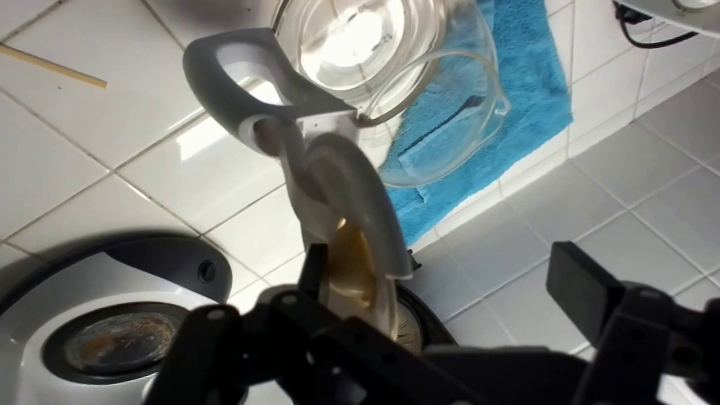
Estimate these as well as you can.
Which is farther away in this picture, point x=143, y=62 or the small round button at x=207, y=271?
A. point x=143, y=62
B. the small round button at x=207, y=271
B.
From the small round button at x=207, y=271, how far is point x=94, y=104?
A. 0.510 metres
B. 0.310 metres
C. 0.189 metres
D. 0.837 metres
C.
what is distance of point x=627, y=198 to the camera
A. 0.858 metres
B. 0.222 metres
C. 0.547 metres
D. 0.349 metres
C.
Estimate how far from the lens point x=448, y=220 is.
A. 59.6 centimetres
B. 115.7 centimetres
A.
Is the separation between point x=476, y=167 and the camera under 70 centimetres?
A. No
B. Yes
B.
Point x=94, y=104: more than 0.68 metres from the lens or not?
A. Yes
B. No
B.
